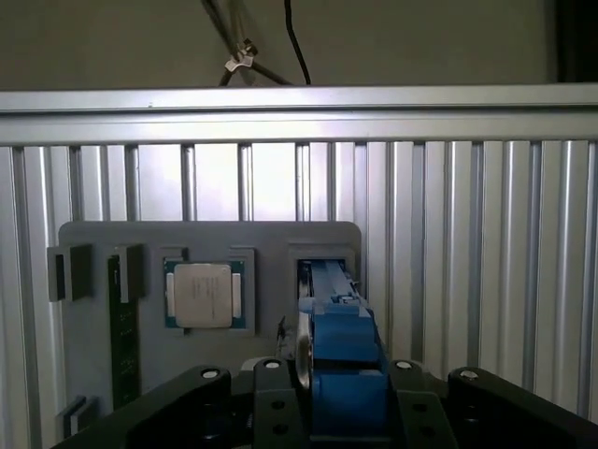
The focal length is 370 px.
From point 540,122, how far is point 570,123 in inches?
0.82

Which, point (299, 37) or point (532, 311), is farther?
point (299, 37)

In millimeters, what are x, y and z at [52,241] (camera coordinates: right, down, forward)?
(-173, 8, 258)

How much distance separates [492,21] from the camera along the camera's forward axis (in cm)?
100.9

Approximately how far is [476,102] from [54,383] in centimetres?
35.7

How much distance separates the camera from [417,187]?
0.255 m

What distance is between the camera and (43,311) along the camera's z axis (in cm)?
26.1

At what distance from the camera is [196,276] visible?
23.5cm

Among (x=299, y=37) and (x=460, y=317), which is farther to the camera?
(x=299, y=37)

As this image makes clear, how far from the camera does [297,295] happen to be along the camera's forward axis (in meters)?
0.238

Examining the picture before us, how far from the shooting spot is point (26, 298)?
261 mm

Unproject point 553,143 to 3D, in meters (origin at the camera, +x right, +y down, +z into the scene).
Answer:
(0.177, -0.060, 0.253)

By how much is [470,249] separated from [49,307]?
299 millimetres

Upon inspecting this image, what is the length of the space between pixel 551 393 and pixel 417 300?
11.8 cm

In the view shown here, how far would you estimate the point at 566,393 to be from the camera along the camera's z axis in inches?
10.19

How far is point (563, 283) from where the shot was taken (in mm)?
257
